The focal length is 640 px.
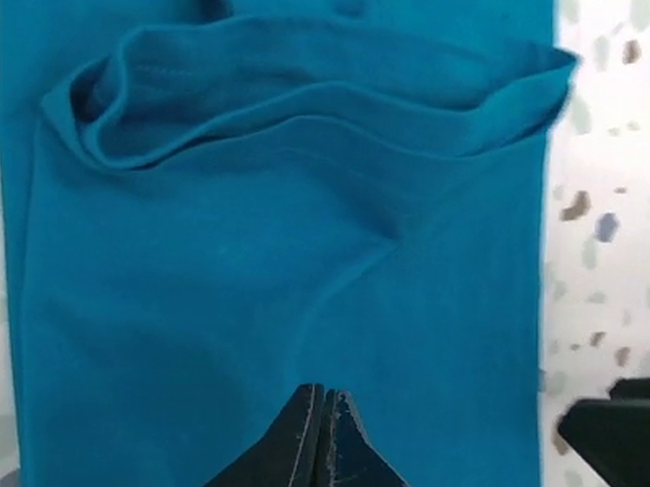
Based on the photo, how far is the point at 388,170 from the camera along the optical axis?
0.225m

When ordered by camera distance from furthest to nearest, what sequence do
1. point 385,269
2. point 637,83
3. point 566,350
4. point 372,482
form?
point 637,83 → point 566,350 → point 385,269 → point 372,482

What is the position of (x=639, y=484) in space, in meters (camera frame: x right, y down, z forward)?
(0.093, 0.071, 0.177)

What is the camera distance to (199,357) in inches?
7.83

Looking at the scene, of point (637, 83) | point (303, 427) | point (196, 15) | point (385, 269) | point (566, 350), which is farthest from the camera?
point (637, 83)

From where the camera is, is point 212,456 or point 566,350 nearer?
point 212,456

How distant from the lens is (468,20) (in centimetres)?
25.4

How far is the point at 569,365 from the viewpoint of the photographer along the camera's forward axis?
0.280 metres

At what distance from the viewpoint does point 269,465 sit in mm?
95

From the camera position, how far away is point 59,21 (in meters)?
0.191

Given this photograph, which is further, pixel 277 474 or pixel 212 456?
pixel 212 456

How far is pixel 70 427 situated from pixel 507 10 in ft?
0.743

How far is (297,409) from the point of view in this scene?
0.409 ft

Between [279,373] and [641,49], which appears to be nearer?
[279,373]

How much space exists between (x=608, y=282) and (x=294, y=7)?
0.622 ft

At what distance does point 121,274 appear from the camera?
19.1cm

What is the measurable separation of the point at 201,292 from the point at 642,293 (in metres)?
0.223

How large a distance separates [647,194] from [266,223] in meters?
0.205

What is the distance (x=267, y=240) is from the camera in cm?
21.1

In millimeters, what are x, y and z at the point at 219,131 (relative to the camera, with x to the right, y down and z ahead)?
(-32, -34, 200)

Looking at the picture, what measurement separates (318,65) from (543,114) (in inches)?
4.22

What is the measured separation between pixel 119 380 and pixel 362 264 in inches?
3.54

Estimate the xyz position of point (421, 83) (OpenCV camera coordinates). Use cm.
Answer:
(3.5, -5.8, 23.6)
